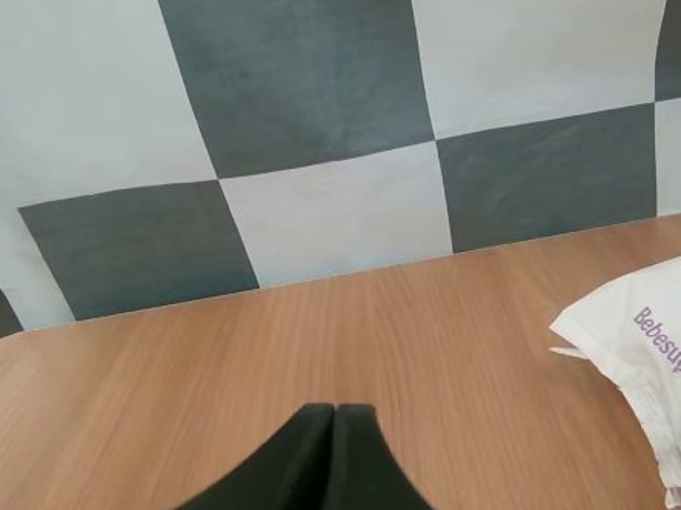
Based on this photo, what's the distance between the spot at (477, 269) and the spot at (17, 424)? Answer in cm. 31.3 cm.
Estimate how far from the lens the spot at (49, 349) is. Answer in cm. 46.3 cm.
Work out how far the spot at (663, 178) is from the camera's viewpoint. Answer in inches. 16.3 in.
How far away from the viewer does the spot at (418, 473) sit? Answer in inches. 10.8 in.
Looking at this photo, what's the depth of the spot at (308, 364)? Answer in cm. 36.9 cm.
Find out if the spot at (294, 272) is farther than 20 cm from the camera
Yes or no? Yes.
